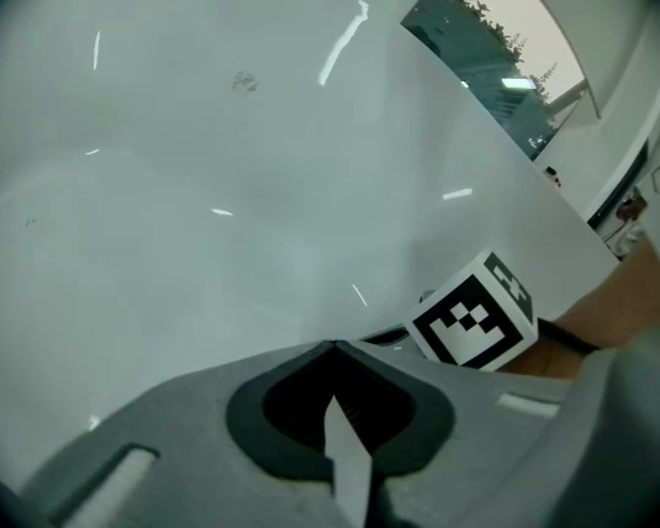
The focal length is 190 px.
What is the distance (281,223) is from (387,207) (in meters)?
0.191

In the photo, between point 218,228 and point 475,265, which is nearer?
point 475,265

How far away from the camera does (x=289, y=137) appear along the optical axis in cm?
26.5

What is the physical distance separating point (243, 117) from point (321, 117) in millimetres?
129

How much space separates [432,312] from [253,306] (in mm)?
284

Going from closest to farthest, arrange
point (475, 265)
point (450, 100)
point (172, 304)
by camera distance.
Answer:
point (475, 265)
point (450, 100)
point (172, 304)

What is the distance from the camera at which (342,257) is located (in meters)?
0.335

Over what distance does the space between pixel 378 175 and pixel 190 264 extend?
351 mm

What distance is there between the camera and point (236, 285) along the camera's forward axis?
0.988ft

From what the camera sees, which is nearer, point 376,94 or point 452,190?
point 376,94

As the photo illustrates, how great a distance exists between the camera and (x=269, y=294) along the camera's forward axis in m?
0.321

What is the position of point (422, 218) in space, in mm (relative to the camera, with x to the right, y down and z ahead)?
(165, -80, 306)

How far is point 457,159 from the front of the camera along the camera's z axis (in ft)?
0.848

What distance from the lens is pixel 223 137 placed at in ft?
0.830

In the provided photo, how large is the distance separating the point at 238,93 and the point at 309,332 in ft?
1.398

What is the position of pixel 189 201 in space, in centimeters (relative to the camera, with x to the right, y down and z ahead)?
(-25.0, -10.8, 27.7)

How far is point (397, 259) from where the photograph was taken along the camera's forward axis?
326 millimetres

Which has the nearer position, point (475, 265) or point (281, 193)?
point (475, 265)

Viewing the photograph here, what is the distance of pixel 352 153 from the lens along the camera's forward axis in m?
0.281

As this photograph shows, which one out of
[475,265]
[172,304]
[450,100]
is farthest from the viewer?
[172,304]

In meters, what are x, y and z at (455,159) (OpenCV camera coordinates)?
(0.219, -0.181, 0.259)

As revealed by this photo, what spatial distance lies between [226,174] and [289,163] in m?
0.114

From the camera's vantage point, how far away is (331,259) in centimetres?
33.6
